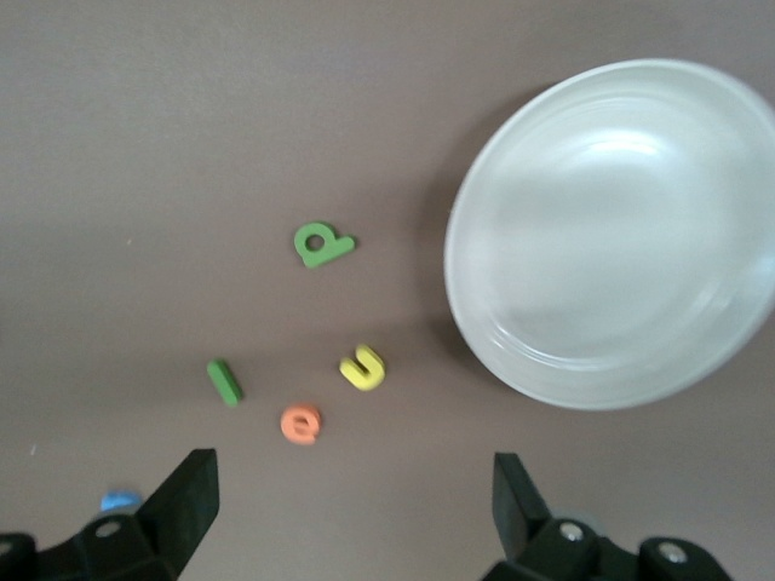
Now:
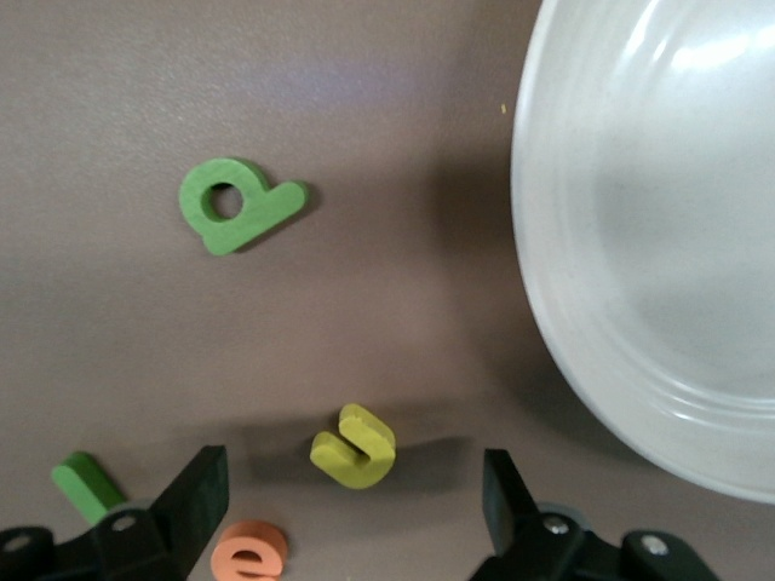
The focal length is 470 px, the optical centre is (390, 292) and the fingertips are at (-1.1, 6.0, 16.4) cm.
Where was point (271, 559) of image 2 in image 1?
[313, 424]
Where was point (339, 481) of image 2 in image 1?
[354, 384]
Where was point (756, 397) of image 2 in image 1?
[566, 358]
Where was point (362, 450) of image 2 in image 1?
[367, 369]
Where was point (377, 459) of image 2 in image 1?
[375, 374]
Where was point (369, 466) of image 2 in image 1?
[371, 378]
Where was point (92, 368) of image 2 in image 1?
[235, 316]
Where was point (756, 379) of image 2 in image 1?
[568, 350]
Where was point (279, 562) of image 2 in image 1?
[317, 426]
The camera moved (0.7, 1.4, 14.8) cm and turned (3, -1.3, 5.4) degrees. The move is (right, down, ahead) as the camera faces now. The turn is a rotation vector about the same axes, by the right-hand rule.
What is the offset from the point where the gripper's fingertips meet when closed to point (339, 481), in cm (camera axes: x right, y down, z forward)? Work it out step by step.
Match in image 1: (354, 384)
Lens distortion: small
With the camera's turn undone = (354, 384) rotated by (-3, 1.3, -5.4) degrees = (374, 412)
Disparity in y = 412 - 481 = -69 px
Pixels from centre = 412 - 292 = 120 px
Depth = (focal length × move down - pixels from centre × move ahead) / disparity = (470 × 1.4 - 120 × 14.8) / (-69) = (658 - 1776) / (-69) = -1118 / (-69) = 16.2 cm
Right of the camera = (x - centre x) × depth / focal length = (339 - 390) × 16.2 / 470 = -1.8 cm
Down from the camera = (y - centre y) × depth / focal length = (481 - 292) × 16.2 / 470 = 6.5 cm
From the fingertips = (right, down, depth) - fingertips = (-1.8, 6.5, 16.2) - (-1.1, 6.0, 16.4) = (-0.7, 0.5, -0.2) cm
Would the fingertips close on that exact spot? yes
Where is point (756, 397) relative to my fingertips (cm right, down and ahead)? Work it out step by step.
Match in image 1: (566, 358)
Lens distortion: small
With the camera's turn undone = (566, 358) rotated by (-3, 1.3, -5.4) degrees = (586, 366)
Disparity in x = 586 - 756 = -170 px
Pixels from centre = 586 - 390 = 196 px
Depth = (focal length × move right - pixels from centre × move ahead) / disparity = (470 × 0.7 - 196 × 14.8) / (-170) = (329 - 2900.8) / (-170) = -2571.8 / (-170) = 15.1 cm
Right of the camera = (x - centre x) × depth / focal length = (756 - 390) × 15.1 / 470 = 11.8 cm
Down from the camera = (y - centre y) × depth / focal length = (397 - 292) × 15.1 / 470 = 3.4 cm
From the fingertips = (right, down, depth) - fingertips = (11.8, 3.4, 15.1) - (-1.1, 6.0, 16.4) = (12.9, -2.6, -1.3) cm
Would the fingertips close on that exact spot? no
